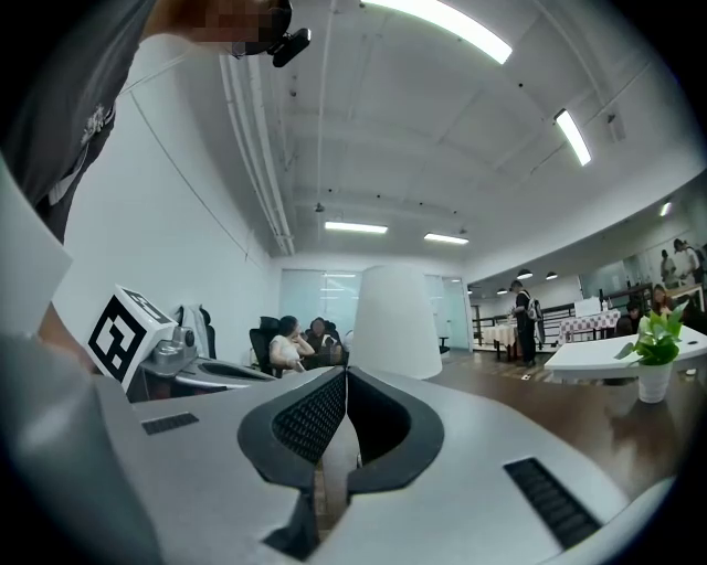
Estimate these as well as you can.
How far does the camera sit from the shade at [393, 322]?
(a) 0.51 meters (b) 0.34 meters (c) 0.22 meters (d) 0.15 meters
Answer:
(c) 0.22 meters
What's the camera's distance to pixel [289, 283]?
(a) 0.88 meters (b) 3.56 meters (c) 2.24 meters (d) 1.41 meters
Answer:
(b) 3.56 meters
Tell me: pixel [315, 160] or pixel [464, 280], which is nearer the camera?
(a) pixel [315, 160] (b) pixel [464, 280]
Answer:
(a) pixel [315, 160]
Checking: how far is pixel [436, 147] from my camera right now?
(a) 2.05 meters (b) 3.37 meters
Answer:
(a) 2.05 meters
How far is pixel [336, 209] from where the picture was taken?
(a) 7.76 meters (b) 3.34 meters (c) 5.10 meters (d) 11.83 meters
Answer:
(b) 3.34 meters
